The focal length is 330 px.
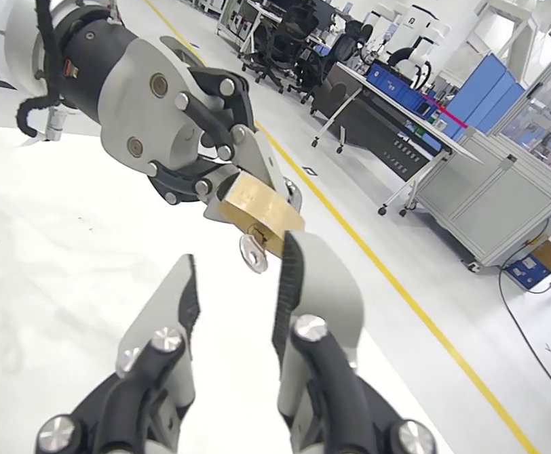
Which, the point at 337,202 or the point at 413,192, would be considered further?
the point at 413,192

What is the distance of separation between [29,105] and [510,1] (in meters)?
7.360

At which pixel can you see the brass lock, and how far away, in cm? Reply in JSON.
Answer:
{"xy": [260, 207], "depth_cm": 16.5}

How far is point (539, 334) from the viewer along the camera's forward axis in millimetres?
2603

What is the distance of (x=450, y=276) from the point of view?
8.547ft

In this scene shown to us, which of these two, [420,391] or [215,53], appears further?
[215,53]

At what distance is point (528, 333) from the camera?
8.262ft

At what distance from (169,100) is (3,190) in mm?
351

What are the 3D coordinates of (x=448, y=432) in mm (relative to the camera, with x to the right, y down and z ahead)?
(758, 887, 1392)

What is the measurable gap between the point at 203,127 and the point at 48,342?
0.830ft

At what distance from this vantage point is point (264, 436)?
294 millimetres

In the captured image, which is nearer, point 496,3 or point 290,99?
point 290,99

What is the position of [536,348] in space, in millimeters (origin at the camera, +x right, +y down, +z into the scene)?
(1869, 865, 2404)

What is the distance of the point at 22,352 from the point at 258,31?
214.00 inches

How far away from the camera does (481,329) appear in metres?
2.222

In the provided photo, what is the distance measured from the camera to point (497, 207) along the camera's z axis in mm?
2851

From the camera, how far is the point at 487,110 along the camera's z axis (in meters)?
6.474

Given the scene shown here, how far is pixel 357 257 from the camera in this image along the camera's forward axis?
7.164 ft
